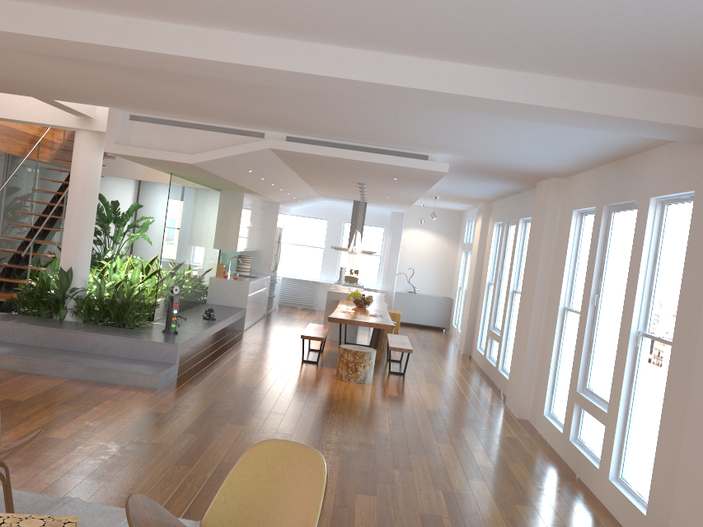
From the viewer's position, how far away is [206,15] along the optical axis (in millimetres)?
3904

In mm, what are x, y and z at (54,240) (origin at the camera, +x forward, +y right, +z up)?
(11903, -4747, 374)

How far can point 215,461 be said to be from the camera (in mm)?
5330

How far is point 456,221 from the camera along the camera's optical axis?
16.6 m

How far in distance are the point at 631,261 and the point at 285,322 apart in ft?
30.4

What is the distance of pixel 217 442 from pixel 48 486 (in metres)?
1.52

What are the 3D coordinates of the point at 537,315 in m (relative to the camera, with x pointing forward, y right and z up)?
(8.04, 2.07, -0.58)

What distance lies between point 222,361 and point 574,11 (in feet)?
23.2

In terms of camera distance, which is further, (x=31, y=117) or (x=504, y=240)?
(x=504, y=240)

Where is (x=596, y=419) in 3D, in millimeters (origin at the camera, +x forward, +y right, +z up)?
(6068, 2062, -1316)

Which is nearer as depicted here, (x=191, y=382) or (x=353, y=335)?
(x=191, y=382)

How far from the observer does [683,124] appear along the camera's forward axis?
13.5 ft

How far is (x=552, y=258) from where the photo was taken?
313 inches

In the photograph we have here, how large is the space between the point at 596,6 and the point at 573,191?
4.72 metres

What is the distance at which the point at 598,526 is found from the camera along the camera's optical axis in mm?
4942

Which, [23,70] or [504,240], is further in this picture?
[504,240]

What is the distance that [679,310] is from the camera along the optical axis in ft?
15.0

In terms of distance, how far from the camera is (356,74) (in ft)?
13.6

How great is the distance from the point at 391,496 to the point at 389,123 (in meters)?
2.90

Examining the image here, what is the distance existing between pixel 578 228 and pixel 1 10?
17.8ft

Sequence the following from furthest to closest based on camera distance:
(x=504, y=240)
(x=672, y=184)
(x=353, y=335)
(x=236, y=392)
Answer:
(x=353, y=335) → (x=504, y=240) → (x=236, y=392) → (x=672, y=184)

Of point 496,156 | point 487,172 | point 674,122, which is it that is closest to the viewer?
point 674,122

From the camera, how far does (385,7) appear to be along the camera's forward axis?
3354 millimetres
